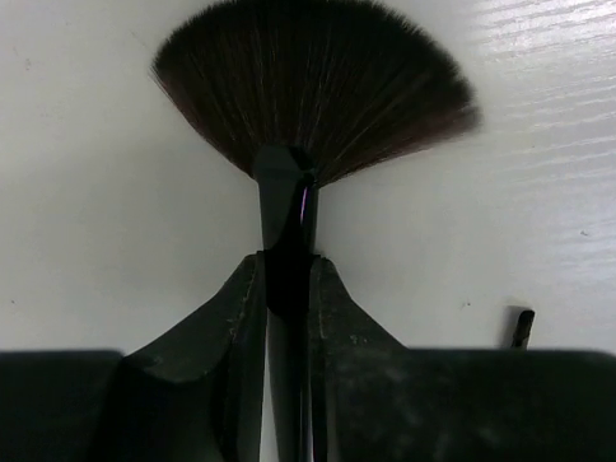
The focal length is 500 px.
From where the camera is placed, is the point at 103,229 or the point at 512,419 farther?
the point at 103,229

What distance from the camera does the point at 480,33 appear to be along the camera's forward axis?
0.377ft

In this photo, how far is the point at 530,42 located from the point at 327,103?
5.0cm

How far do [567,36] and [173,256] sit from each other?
0.126m

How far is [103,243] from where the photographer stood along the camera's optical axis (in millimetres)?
165

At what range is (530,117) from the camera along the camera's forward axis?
0.120 m

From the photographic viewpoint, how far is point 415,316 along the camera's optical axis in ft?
0.496

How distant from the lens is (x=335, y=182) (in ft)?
0.455

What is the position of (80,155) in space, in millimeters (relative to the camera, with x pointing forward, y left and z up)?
(152, 70, 23)

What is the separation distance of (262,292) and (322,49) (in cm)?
6.2

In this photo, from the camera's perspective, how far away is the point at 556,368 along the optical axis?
0.033 m

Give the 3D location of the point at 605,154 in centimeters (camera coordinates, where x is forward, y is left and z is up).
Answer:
(12.0, -7.3, 1.9)

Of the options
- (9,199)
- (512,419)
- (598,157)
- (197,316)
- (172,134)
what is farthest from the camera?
(9,199)

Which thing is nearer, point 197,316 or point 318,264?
point 197,316

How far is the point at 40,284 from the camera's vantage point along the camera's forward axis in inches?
7.01

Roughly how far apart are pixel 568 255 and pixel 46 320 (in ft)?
0.576

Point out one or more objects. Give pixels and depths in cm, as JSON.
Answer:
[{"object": "fan brush", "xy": [311, 77], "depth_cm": 12.6}]

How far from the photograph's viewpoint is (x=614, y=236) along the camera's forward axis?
128 mm
